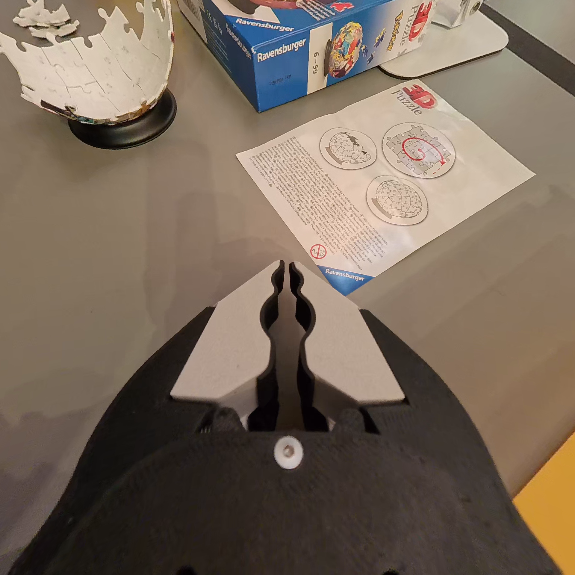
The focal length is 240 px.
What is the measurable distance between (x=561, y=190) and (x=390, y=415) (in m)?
0.273

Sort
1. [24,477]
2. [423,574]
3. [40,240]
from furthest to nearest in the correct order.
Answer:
1. [40,240]
2. [24,477]
3. [423,574]

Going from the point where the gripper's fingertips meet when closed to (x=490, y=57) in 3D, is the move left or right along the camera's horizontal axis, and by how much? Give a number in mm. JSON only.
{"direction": "right", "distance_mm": 222}

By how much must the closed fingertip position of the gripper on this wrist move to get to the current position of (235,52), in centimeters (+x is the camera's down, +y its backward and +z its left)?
(-18.2, -5.0, 4.4)

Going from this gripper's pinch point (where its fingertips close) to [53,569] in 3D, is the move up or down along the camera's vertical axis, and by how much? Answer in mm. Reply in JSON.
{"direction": "down", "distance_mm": 58}

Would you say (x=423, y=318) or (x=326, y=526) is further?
(x=423, y=318)

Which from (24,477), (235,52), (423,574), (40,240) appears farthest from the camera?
(235,52)

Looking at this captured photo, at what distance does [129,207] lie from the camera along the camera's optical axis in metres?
0.183

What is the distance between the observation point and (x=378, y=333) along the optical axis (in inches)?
3.31

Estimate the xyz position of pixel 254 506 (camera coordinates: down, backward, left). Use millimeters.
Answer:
(39, -43, 6)

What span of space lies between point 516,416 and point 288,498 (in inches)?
6.74

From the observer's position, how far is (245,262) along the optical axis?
0.171 meters

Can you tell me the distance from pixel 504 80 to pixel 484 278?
0.784ft

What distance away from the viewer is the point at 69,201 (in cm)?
18.3

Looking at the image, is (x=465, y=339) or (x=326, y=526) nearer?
(x=326, y=526)

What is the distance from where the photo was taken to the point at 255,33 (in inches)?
7.19

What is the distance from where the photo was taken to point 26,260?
0.543 feet

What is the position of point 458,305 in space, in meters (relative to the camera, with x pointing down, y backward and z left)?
(0.012, -0.165, -0.117)

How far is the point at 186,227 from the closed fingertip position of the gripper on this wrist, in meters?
0.086

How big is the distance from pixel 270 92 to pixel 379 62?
124 mm

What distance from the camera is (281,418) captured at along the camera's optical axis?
138 millimetres

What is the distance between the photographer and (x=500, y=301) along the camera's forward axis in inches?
6.57

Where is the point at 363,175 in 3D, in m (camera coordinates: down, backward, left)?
(-0.094, -0.201, -0.063)

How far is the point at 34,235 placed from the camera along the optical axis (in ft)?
0.565

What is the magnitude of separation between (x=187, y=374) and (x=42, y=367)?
13.9 cm

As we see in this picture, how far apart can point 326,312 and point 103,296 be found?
0.152m

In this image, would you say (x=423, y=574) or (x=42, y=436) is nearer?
(x=423, y=574)
